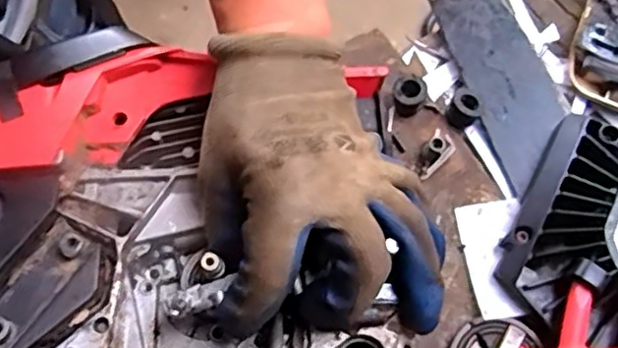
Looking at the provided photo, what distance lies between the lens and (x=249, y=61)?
0.307 metres

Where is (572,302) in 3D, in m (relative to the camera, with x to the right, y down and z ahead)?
(0.163, 0.079, 0.397)

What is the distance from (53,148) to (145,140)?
0.177ft

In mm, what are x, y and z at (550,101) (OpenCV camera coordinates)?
(183, -54, 478)

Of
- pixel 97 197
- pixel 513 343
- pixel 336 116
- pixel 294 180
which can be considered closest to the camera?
pixel 294 180

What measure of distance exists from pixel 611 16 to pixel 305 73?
30.4 cm

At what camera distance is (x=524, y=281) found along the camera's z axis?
1.410 ft

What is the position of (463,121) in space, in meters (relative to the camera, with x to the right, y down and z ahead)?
(0.116, -0.040, 0.481)

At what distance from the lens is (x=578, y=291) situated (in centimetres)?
39.7

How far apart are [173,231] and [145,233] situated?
1.4 cm

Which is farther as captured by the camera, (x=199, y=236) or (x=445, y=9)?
(x=445, y=9)

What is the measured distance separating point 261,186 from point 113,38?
0.464ft

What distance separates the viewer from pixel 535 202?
1.433ft

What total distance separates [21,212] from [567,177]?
32.7cm

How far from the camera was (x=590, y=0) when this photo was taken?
0.502 meters

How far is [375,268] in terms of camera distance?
0.934ft

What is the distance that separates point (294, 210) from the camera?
28.2 cm

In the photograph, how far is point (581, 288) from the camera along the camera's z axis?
15.60 inches

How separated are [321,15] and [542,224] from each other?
213 mm

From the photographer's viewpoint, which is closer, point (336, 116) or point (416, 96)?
point (336, 116)

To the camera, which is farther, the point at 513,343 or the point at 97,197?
the point at 513,343

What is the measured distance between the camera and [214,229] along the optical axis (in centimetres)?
32.2

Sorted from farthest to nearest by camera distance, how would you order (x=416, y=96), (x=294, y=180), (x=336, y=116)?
1. (x=416, y=96)
2. (x=336, y=116)
3. (x=294, y=180)
